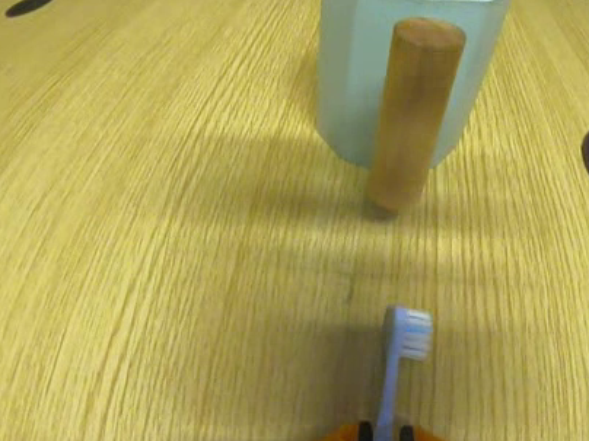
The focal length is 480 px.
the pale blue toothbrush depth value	0.164 meters
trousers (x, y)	Not in frame
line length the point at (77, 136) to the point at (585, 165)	0.288 meters
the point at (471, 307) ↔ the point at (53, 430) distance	0.179 meters
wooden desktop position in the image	(37, 256)
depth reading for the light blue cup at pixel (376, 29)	0.165 meters
